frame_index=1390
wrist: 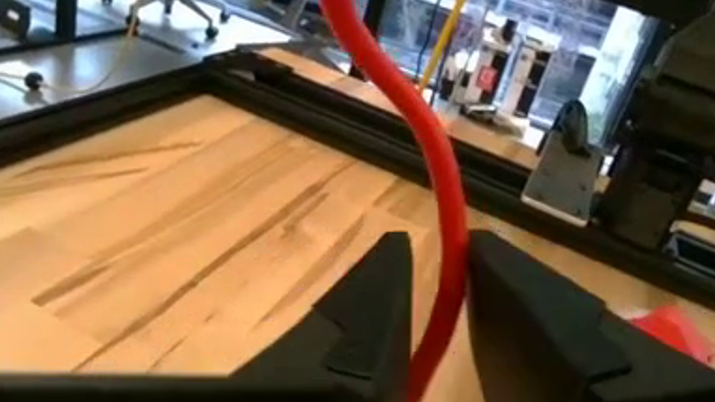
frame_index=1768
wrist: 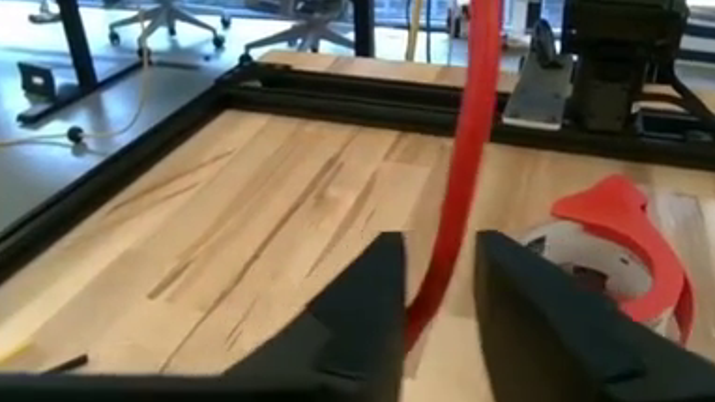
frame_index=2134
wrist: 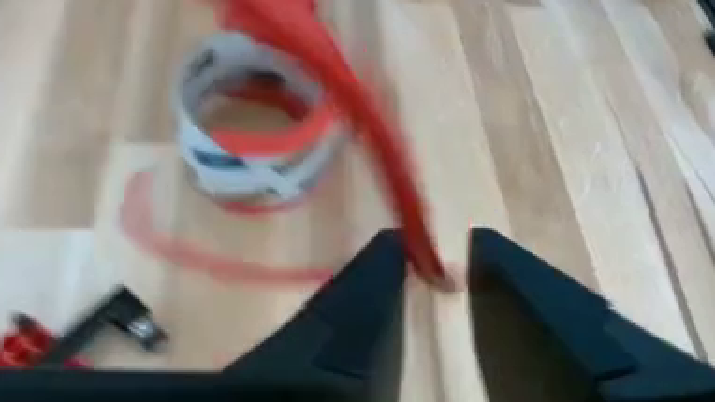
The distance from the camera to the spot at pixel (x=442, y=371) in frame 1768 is 32.6 cm.
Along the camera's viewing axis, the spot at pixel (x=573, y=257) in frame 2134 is 33.8 cm out.
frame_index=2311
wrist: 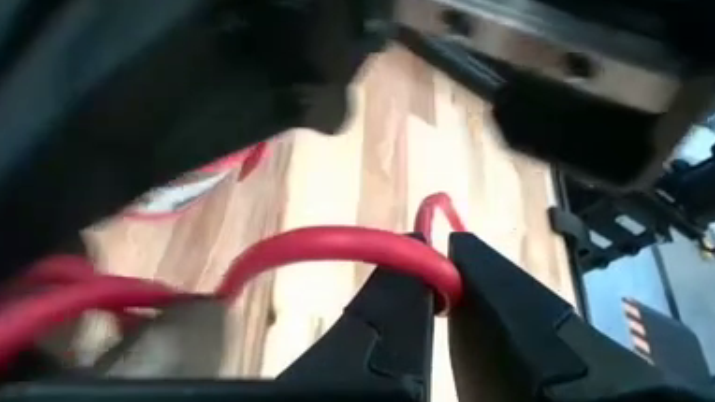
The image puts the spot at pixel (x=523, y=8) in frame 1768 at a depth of 306.3 cm.
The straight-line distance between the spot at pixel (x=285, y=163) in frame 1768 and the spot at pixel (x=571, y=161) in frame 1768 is 24.2 cm.
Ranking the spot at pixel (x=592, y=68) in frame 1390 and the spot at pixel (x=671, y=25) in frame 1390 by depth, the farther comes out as the spot at pixel (x=592, y=68) in frame 1390.
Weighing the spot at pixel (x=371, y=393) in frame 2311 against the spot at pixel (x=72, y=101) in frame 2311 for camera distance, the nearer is the spot at pixel (x=371, y=393) in frame 2311.
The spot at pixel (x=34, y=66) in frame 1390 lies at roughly 236.1 cm from the camera.
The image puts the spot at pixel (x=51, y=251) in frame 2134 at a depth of 28.9 cm.
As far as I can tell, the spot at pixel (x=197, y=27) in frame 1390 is 323.5 cm from the camera.
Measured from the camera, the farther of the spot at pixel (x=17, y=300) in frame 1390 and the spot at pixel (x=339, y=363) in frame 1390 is the spot at pixel (x=17, y=300) in frame 1390.
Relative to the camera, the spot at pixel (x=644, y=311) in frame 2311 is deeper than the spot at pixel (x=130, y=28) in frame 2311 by 213.2 cm.
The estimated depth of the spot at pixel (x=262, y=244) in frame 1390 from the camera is 35.9 cm.
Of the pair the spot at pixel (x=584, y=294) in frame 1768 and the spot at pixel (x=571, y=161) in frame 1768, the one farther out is the spot at pixel (x=571, y=161) in frame 1768.
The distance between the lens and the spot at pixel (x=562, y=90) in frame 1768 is 56.9 cm.
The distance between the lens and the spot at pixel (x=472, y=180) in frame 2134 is 35.5 cm.
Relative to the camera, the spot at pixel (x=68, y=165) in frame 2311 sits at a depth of 8.2 cm.
